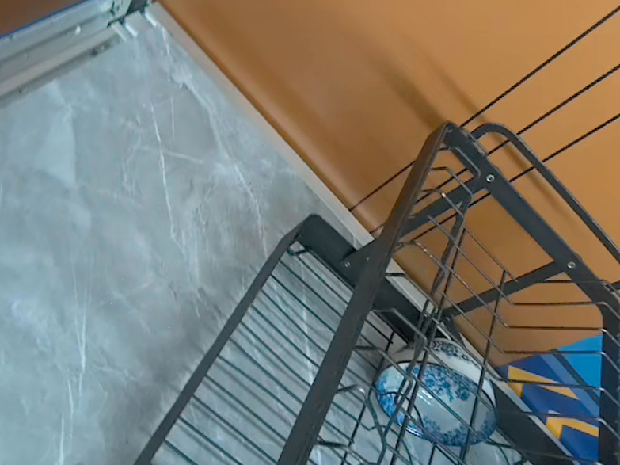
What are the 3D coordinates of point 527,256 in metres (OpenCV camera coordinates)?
(0.240, 0.024, 0.562)

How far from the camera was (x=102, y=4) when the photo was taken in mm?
598

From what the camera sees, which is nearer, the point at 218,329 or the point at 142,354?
the point at 142,354

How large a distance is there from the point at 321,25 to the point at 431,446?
0.41 meters

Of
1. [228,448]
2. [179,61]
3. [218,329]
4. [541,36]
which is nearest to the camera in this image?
[541,36]

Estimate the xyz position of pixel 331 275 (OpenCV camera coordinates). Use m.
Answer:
(0.025, 0.041, 0.577)

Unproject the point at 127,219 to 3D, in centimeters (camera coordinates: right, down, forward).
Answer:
(-15.6, -1.3, 48.6)

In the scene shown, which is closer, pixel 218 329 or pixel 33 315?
pixel 33 315

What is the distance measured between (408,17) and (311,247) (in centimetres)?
22.9

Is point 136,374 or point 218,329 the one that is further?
point 218,329

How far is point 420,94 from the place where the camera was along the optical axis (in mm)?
516

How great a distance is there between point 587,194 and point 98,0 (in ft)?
1.80

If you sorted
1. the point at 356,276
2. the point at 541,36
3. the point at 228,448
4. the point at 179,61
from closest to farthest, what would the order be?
1. the point at 541,36
2. the point at 228,448
3. the point at 356,276
4. the point at 179,61

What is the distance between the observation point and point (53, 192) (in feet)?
1.52

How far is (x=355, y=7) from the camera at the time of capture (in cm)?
49.5

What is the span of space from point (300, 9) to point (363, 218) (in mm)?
243

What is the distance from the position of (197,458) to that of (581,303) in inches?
16.26

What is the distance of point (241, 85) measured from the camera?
2.064 feet

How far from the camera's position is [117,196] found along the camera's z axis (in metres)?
0.49

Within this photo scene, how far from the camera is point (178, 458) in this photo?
43.9 centimetres

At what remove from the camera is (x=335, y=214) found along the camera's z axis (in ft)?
2.04

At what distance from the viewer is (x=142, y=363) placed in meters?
0.45
